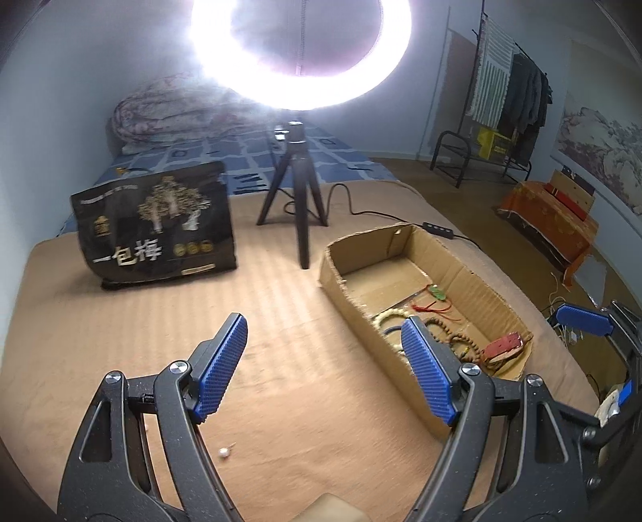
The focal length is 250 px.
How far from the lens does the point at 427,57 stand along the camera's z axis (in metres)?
1.380

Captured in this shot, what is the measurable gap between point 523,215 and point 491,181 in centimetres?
97.4

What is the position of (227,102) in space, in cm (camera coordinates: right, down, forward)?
(-38.2, -61.1, 81.5)

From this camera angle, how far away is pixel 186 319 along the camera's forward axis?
26.3cm

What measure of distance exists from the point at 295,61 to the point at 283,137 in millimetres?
104

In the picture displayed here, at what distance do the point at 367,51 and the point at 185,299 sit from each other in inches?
15.28

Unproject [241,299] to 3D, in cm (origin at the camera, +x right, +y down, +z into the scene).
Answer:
(-10.1, 5.9, 29.9)

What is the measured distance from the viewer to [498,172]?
233.1cm

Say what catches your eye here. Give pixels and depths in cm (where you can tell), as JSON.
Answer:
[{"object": "clothes rack", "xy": [505, 100], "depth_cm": 140.2}, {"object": "black snack bag", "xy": [157, 225], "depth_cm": 26.6}, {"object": "tripod", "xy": [298, 193], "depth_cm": 33.1}, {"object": "orange-covered bench", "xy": [550, 217]}, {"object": "open cardboard box", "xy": [333, 260]}, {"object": "small pearl earring", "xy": [222, 452], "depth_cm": 15.6}]

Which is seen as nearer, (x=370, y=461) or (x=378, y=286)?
(x=370, y=461)

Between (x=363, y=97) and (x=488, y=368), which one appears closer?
(x=488, y=368)

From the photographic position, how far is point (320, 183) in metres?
0.607

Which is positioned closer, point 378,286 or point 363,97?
point 378,286

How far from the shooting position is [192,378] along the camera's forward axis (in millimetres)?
66

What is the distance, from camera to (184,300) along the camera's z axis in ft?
0.929

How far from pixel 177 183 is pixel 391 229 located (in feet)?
0.956

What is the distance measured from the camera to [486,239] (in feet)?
3.730

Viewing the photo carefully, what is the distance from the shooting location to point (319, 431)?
18.8 centimetres
